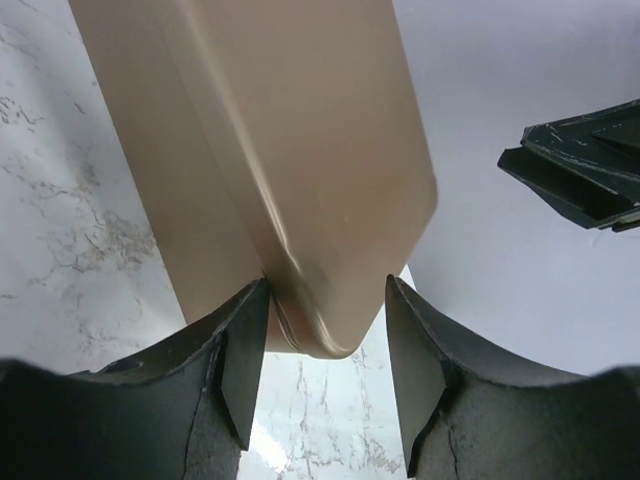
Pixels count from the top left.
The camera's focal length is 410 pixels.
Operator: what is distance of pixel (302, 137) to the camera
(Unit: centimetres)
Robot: 14.7 cm.
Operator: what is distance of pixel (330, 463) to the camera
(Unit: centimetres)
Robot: 27.8 cm.
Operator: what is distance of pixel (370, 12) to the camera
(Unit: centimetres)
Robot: 21.8 cm.
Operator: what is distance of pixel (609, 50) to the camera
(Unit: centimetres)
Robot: 32.0 cm.
